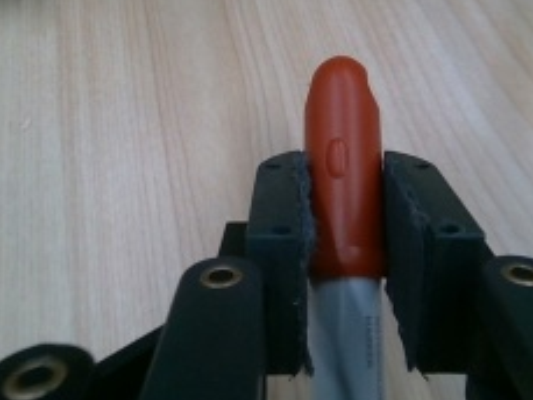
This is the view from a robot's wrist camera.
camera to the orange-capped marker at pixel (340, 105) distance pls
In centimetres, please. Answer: About 10.3 cm
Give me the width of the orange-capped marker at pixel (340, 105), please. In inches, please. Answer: About 0.5 in
